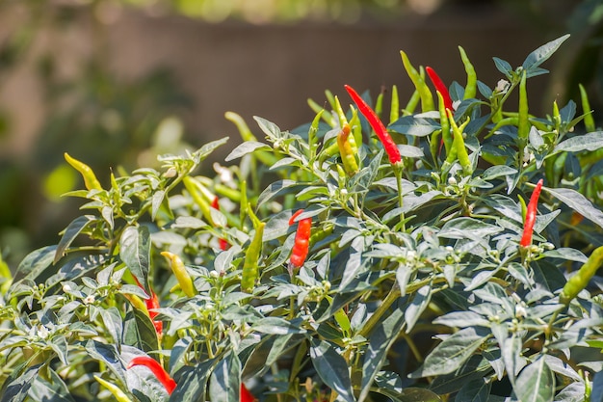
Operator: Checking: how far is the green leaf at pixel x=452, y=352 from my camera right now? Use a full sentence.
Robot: By my estimate, the green leaf at pixel x=452, y=352 is 608 millimetres from the camera.
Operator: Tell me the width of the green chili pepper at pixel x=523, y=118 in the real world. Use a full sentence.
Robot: From the image, the width of the green chili pepper at pixel x=523, y=118 is estimated at 6 millimetres.
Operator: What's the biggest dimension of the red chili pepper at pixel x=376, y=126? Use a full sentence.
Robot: The physical length of the red chili pepper at pixel x=376, y=126 comes to roughly 54 millimetres.
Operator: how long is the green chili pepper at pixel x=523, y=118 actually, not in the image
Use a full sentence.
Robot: Measured end to end, the green chili pepper at pixel x=523, y=118 is approximately 56 millimetres.
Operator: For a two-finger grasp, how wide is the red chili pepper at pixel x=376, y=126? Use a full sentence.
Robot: The red chili pepper at pixel x=376, y=126 is approximately 7 millimetres in width.
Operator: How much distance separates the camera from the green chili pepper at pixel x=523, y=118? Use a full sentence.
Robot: The range from the camera to the green chili pepper at pixel x=523, y=118 is 707 millimetres.
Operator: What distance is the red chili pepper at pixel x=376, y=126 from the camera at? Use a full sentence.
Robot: The distance between the lens and the red chili pepper at pixel x=376, y=126 is 690 millimetres.
